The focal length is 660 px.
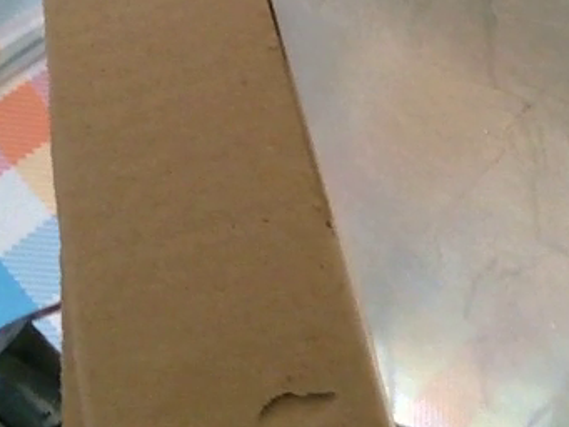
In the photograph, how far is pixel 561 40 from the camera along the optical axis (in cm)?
23.5

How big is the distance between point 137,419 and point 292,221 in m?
0.03

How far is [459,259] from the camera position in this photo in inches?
16.26

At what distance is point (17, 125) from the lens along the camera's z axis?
2.913 feet

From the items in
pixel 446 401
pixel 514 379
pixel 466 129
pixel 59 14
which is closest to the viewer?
pixel 59 14

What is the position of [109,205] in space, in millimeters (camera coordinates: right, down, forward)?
(-23, -1, 86)

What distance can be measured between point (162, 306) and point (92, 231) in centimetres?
1.4

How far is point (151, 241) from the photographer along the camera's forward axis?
84mm

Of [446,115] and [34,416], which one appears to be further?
[34,416]

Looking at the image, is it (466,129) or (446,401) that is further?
(446,401)

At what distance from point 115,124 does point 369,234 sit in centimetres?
41.8

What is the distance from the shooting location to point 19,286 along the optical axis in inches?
33.68

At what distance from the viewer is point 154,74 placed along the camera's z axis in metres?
0.09

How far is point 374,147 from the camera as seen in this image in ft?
1.32

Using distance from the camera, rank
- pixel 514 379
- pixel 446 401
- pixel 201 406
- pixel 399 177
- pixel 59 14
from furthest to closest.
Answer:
pixel 446 401 → pixel 514 379 → pixel 399 177 → pixel 59 14 → pixel 201 406

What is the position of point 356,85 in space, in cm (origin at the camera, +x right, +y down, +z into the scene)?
(4.0, -7.2, 36.7)

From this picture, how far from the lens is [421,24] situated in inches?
11.38

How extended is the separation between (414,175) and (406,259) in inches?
4.28

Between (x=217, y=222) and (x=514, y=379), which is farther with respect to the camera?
(x=514, y=379)

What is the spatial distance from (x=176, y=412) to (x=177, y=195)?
0.03 metres

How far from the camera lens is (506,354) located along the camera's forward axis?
0.46 metres

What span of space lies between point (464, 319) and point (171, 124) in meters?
0.41

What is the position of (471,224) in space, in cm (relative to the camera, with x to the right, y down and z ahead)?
(10.6, 0.6, 37.3)
